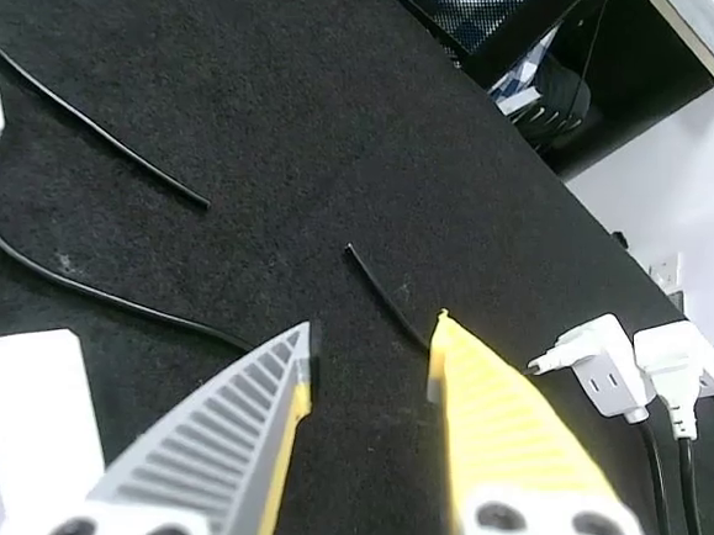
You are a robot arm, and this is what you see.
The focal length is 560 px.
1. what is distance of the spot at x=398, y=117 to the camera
324 millimeters
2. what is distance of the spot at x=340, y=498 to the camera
195 millimeters
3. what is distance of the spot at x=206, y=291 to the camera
200 millimeters
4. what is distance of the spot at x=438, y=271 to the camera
281 millimeters
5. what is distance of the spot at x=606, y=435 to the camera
303 millimeters
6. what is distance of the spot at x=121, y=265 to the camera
185 millimeters
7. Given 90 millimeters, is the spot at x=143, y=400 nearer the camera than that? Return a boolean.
false
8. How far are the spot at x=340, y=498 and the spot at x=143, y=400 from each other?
75 millimeters
